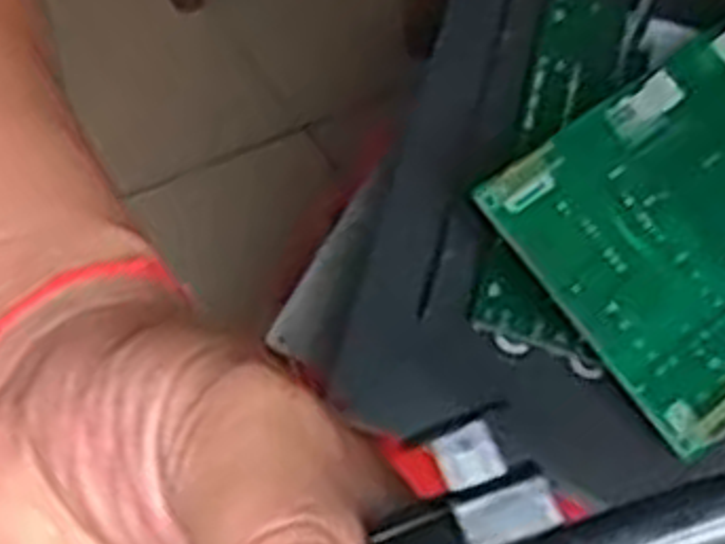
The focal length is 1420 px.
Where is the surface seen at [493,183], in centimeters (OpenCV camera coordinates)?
(4.7, -3.3, 53.5)

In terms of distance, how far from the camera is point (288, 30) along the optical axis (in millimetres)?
1352

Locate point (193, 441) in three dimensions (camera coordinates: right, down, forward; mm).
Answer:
(-26, 26, 217)

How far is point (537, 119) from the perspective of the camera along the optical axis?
62.7cm

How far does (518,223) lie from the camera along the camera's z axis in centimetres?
53.4

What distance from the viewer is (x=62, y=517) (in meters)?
0.246

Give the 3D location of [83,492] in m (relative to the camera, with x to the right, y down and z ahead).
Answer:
(-0.046, 0.037, 0.233)

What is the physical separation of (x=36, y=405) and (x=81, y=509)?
0.068 ft

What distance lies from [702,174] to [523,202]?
3.18 inches

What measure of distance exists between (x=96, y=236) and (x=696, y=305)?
12.39 inches

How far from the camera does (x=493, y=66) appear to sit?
25.43 inches

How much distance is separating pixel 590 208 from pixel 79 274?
306 mm

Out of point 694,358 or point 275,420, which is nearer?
point 275,420

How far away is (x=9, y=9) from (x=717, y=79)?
34.1 cm

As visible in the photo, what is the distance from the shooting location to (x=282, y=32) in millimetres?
1355

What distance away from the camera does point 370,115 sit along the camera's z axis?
52.25 inches

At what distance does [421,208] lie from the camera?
609 mm

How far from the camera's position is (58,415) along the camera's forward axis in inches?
9.49

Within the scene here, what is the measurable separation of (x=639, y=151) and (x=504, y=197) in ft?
0.200
